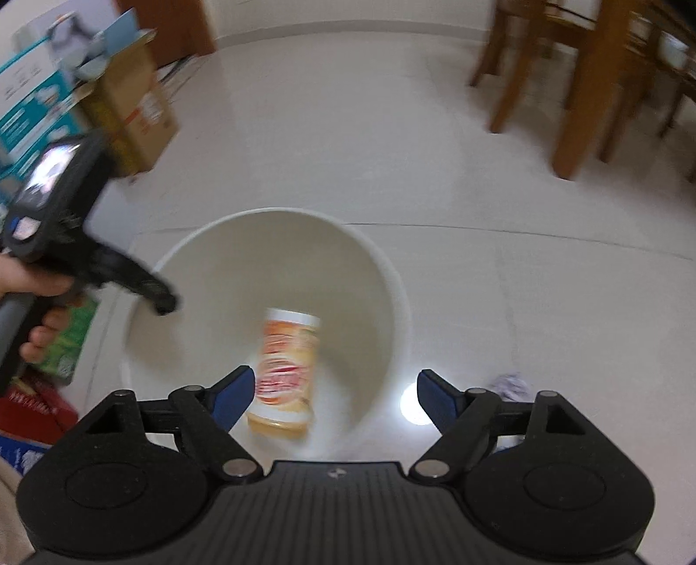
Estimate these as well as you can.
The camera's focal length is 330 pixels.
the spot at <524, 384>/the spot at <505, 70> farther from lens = spot at <505, 70>
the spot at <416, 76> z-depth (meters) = 1.016
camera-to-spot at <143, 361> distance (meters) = 0.231
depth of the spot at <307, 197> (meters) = 0.684
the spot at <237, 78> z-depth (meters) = 1.109
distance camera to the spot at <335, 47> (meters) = 1.232
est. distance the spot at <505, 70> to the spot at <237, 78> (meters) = 1.212
